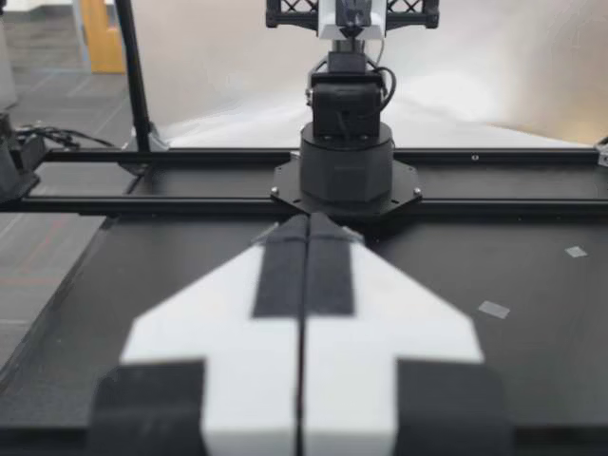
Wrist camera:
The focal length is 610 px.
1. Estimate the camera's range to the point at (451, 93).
101.6 cm
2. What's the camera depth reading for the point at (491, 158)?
92.1 cm
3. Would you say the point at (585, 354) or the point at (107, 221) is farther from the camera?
The point at (107, 221)
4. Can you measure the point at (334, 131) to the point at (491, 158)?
32.4 cm
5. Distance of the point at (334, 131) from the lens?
71.6 cm
